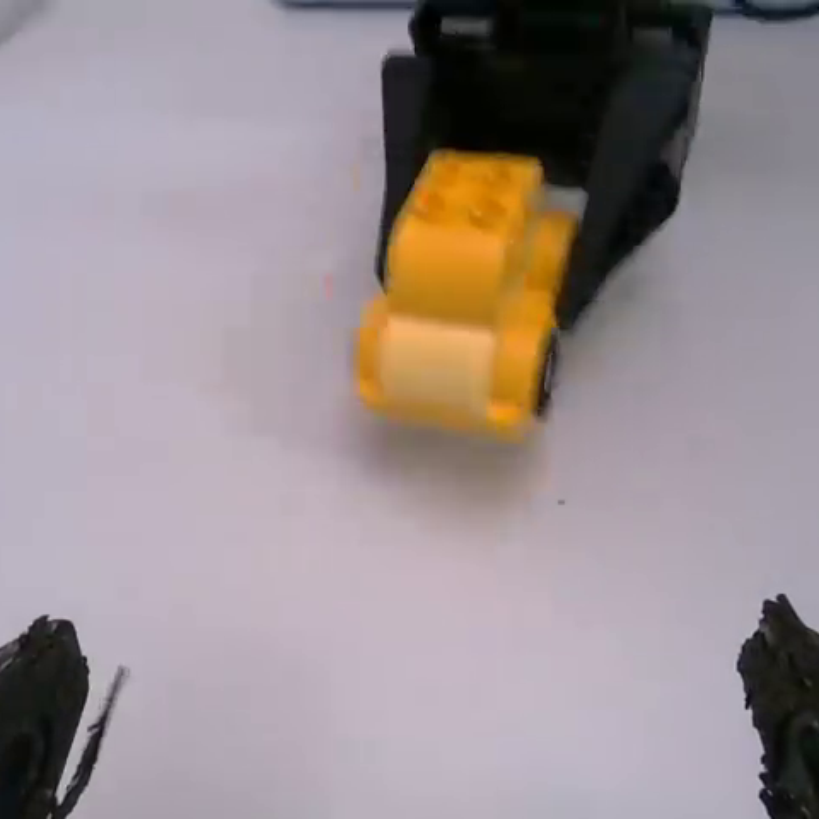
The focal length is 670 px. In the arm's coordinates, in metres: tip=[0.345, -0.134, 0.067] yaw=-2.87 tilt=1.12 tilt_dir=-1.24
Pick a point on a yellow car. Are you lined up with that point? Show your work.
Yellow car: at (458, 340)
Spot straight below the gripper: (453, 785)
Error right in the picture ≈ 0.010 m
Error up in the picture ≈ 0.099 m
Picture right, in the arm's axes = (cos(yaw), sin(yaw)) = (cos(-2.87), sin(-2.87)) = (-0.963, -0.268)
Picture up, in the arm's axes = (-sin(yaw), cos(yaw)) = (0.268, -0.963)
Move = error right · picture right + error up · picture up = 0.010 · (-0.963, -0.268) + 0.099 · (0.268, -0.963) = (0.017, -0.098) m
Goal = tip + move = (0.345, -0.134) + (0.017, -0.098) = (0.362, -0.232) m
Distance to move = √(0.017² + (-0.098)²) = 0.099 m
Lined up (within 0.02 m)? 0.099 ≥ 0.02, so no
